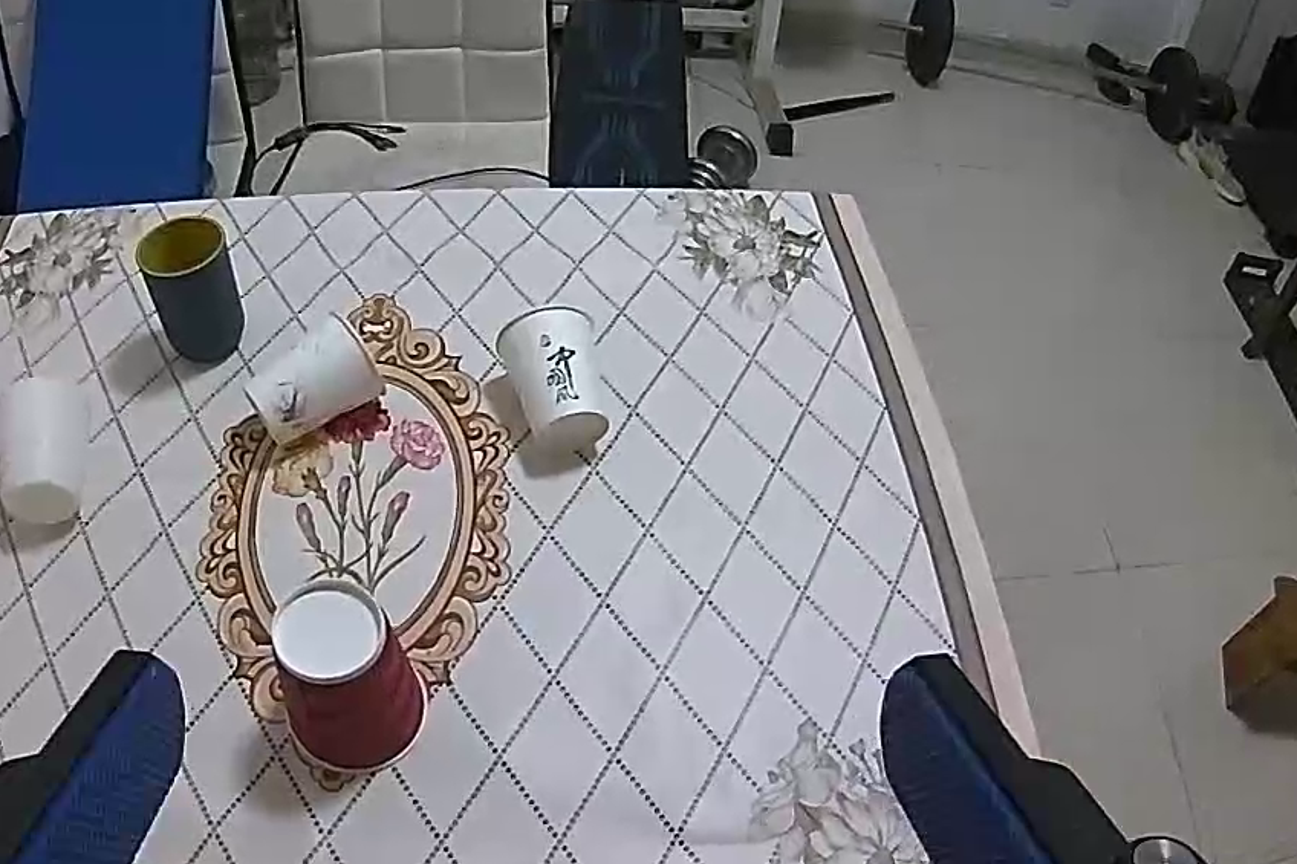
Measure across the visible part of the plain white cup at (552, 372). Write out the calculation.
Real size ≈ 10.4 cm
Edge pixels: (539, 309), (569, 448)
Apparent size = √((569 − 539)² + (448 − 309)²) = 142 px
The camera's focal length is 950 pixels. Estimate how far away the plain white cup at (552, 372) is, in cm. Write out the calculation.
Depth = focal length × real size / apparent size = 950 × 10.4 / 142 = 69.6 cm
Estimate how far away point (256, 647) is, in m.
0.590
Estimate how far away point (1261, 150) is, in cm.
226.1
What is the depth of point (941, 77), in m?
2.549
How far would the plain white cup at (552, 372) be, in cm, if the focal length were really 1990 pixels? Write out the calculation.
Depth = focal length × real size / apparent size = 1990 × 10.4 / 142 = 145.7 cm
